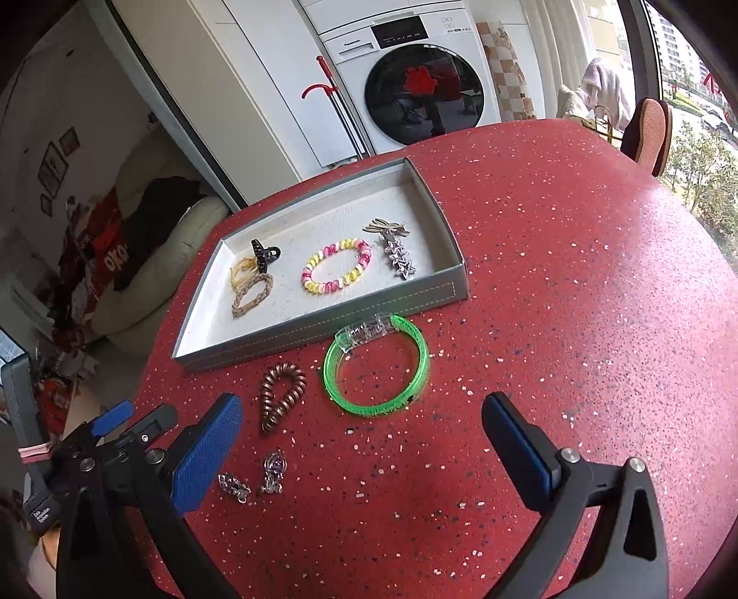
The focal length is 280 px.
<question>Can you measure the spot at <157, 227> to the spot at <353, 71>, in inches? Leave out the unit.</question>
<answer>40.8</answer>
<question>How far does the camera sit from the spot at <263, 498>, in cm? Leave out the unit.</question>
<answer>16.6</answer>
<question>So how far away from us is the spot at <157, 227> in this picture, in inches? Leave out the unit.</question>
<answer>37.8</answer>
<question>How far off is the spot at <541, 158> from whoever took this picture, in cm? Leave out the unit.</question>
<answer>27.1</answer>
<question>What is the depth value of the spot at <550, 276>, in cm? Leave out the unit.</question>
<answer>18.2</answer>
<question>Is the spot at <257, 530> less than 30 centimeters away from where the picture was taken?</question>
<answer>Yes.</answer>
